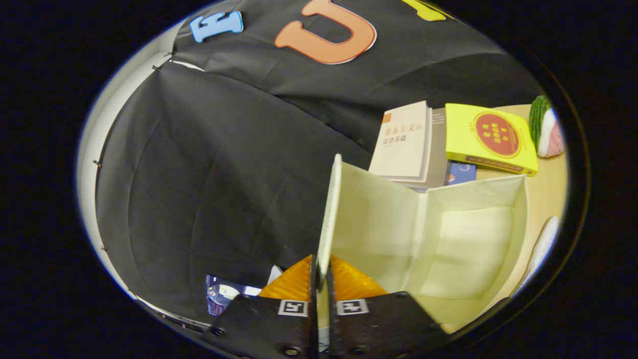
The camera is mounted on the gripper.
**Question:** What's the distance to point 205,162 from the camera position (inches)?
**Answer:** about 24.2 in

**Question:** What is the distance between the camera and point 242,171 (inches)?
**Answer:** about 27.0 in

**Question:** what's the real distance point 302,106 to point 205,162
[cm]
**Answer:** about 52.3 cm

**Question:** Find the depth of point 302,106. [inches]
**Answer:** about 26.6 in

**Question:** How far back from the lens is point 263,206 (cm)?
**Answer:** about 74.8 cm

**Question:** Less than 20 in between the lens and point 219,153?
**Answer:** no

